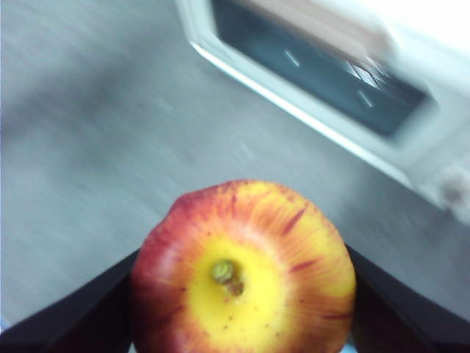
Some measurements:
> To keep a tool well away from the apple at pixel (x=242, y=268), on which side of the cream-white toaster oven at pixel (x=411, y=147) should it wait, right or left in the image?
Right.
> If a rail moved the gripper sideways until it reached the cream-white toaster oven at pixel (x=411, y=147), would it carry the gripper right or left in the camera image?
Right.
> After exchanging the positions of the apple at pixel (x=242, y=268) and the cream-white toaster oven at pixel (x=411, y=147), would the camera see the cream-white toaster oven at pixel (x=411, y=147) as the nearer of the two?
Yes.
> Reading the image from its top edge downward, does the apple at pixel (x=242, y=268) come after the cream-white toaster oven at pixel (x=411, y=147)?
Yes.
